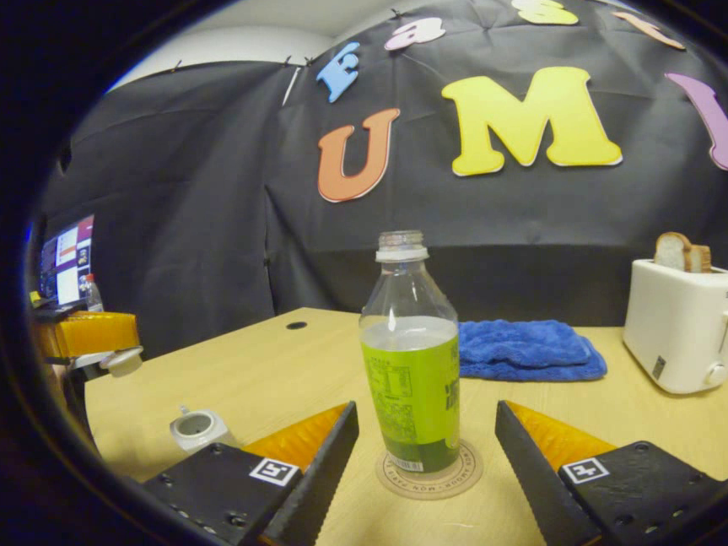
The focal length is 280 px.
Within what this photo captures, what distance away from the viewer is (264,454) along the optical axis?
8.3cm

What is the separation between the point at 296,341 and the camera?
1.928 feet

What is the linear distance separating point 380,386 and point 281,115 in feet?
5.030

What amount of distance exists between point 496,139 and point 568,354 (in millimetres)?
495

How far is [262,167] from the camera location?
1159 mm

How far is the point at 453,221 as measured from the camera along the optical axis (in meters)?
0.551

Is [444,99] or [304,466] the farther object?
[444,99]

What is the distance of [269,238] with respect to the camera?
1170 millimetres

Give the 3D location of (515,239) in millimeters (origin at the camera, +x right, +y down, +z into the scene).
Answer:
(285, -78, 453)

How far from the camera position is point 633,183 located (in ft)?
0.872

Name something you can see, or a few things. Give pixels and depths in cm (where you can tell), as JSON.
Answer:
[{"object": "coaster", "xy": [432, 489], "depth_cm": 14.4}, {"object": "towel", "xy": [529, 350], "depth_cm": 29.8}, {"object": "lidless teapot", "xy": [196, 428]}, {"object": "toaster", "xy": [687, 333]}, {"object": "upright water bottle", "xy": [409, 359]}]

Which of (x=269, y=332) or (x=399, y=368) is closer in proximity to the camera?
(x=399, y=368)

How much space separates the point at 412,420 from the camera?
0.459 feet

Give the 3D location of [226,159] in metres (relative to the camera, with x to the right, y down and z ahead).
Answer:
(-0.690, -0.600, 1.057)

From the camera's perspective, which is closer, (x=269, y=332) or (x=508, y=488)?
(x=508, y=488)

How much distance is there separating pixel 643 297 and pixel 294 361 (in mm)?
591

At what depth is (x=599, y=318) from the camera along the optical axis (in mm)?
354

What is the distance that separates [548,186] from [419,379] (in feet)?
1.569
